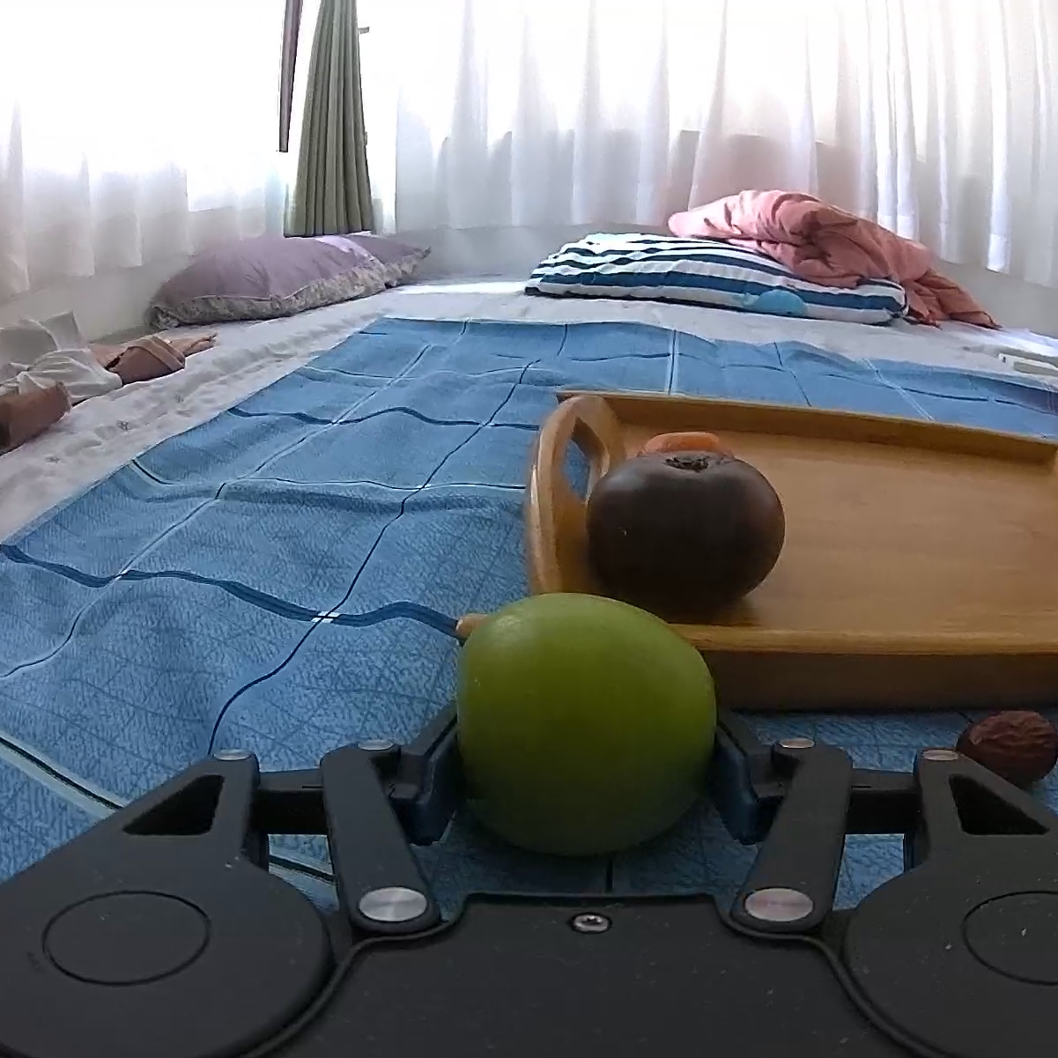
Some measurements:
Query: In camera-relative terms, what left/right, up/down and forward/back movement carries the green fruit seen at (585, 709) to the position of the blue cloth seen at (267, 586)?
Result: 12.6 centimetres to the left, 1.5 centimetres up and 12.2 centimetres forward
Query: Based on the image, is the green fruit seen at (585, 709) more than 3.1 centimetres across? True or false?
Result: true
